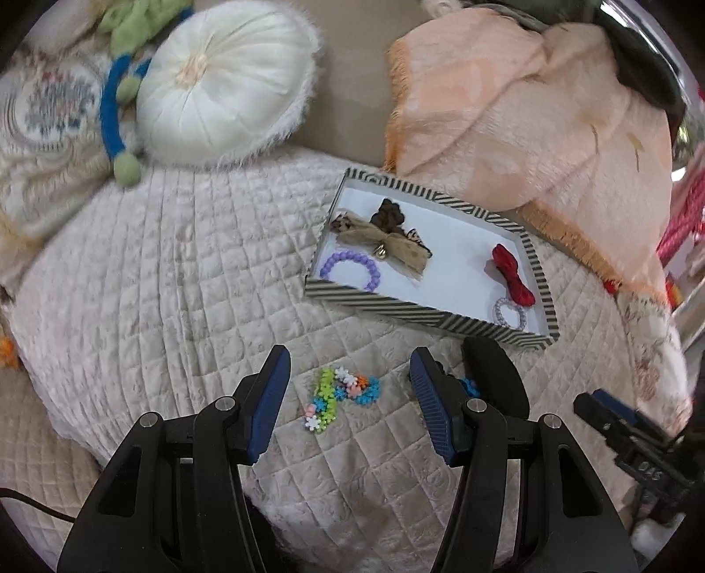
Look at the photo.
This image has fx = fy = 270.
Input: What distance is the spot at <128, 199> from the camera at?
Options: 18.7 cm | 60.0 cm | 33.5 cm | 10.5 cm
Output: 33.5 cm
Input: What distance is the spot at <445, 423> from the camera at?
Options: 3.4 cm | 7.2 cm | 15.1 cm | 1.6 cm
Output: 7.2 cm
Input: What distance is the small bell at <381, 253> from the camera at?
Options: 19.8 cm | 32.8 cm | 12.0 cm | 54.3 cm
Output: 32.8 cm
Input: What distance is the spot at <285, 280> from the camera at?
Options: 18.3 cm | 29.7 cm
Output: 29.7 cm
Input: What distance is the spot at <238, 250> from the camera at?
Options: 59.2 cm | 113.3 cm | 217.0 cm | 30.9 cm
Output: 30.9 cm
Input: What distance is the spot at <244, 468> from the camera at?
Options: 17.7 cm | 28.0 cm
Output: 17.7 cm
